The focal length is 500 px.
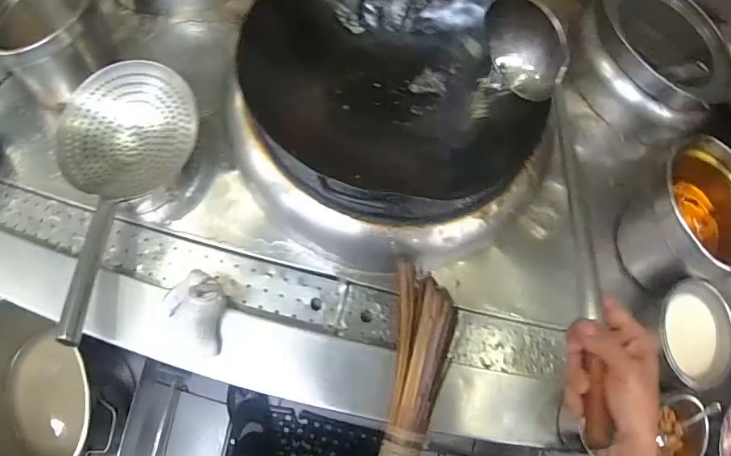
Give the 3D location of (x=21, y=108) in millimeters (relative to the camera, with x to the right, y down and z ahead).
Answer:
(-630, -215, 731)

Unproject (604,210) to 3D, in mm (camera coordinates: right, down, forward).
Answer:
(430, -30, 823)

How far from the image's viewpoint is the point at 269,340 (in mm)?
634

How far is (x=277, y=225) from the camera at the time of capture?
2.472 ft

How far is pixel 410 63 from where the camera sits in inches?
30.41

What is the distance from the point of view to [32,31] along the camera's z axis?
656mm

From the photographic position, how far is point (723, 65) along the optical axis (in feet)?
2.561

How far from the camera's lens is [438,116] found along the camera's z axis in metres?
0.724

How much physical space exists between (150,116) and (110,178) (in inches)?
4.53

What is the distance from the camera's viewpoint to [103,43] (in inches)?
30.93

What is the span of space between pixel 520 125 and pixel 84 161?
0.679m

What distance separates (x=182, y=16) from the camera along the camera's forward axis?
83.6 cm

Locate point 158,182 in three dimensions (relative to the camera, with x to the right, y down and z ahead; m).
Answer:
(-0.314, -0.068, 0.705)

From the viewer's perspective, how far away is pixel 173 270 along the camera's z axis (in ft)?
2.264

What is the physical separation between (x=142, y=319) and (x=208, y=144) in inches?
11.95
